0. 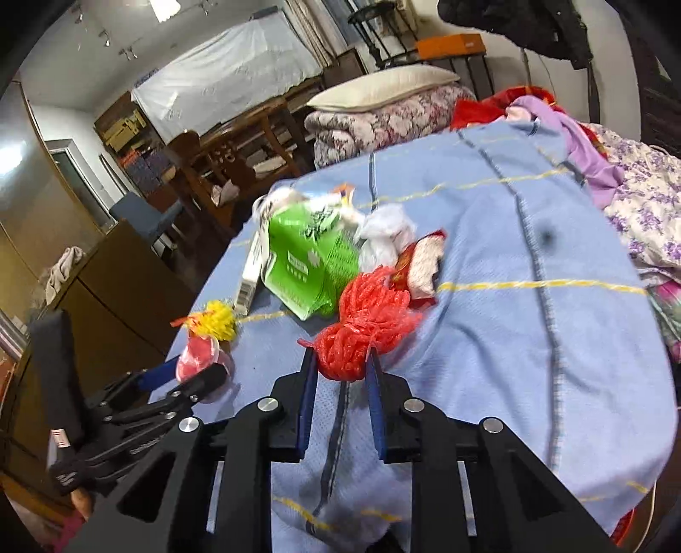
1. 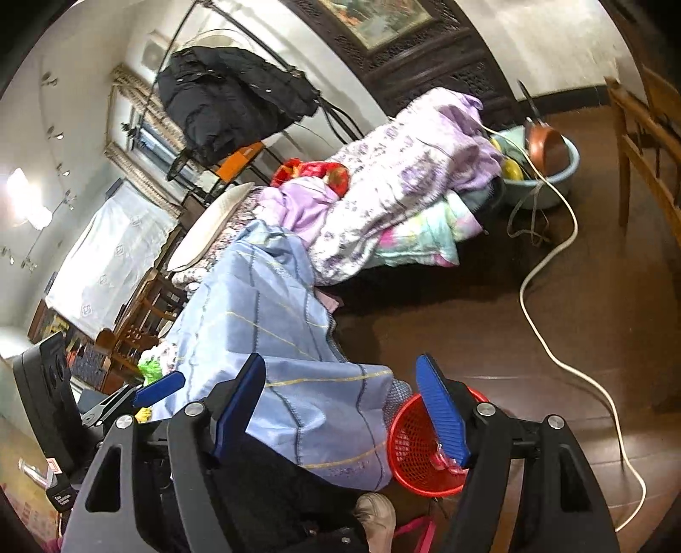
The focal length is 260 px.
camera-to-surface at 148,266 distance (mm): 2715
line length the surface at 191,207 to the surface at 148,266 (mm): 990
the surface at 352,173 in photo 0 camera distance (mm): 392
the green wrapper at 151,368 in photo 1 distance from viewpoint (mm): 434
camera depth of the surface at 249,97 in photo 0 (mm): 2209
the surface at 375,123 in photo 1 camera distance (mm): 1293
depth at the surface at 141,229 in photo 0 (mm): 1731
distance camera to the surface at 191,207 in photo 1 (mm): 2637
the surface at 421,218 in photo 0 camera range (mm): 241
